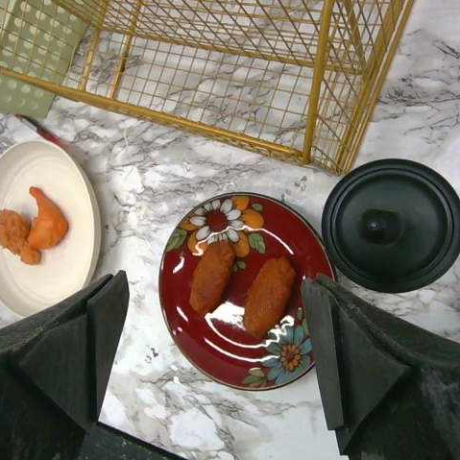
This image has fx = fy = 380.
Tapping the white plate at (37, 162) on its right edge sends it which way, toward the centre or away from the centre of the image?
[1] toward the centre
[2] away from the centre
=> 2
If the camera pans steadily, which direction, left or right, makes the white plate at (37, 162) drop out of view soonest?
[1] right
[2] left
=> 1
